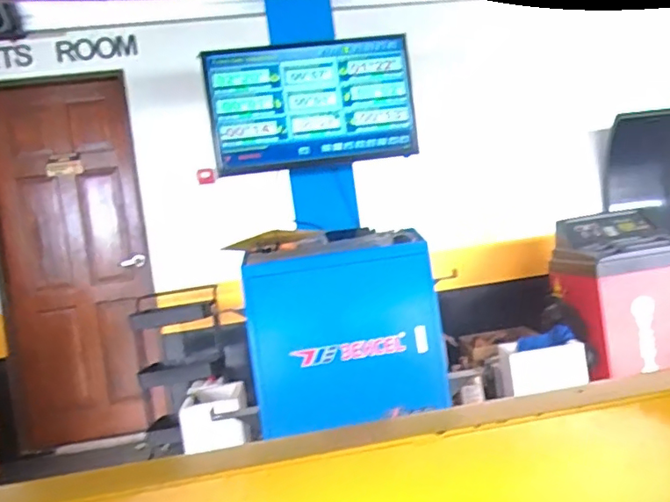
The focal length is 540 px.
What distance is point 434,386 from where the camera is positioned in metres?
1.63

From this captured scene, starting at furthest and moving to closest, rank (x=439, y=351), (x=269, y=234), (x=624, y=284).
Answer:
(x=624, y=284)
(x=269, y=234)
(x=439, y=351)

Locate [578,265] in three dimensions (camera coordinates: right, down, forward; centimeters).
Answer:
(113.2, 6.8, 241.9)

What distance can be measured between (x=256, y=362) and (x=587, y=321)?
1.48m

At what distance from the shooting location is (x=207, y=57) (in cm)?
181.7

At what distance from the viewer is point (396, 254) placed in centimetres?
167.3

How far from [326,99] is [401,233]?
53.1 cm

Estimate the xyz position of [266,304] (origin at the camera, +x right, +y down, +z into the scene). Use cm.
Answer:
(-20.5, 16.3, 164.0)

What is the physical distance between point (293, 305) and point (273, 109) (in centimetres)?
68.9

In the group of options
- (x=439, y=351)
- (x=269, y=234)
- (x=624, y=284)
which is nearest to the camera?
(x=439, y=351)

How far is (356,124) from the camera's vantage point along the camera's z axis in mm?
1865

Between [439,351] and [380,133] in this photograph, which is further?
[380,133]

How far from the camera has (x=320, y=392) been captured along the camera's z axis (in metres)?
1.66

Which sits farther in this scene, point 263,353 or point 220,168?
point 220,168

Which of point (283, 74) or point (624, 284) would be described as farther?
point (624, 284)

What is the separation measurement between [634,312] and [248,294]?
1.67 m

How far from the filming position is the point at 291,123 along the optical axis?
6.118ft

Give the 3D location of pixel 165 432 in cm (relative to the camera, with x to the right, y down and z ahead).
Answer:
(-81.6, 87.8, 267.5)

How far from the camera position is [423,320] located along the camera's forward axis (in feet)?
5.37

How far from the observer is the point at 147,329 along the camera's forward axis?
2.80 meters

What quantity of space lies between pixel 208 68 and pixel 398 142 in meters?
0.68

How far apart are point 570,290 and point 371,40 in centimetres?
144.7

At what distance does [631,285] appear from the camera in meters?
2.22
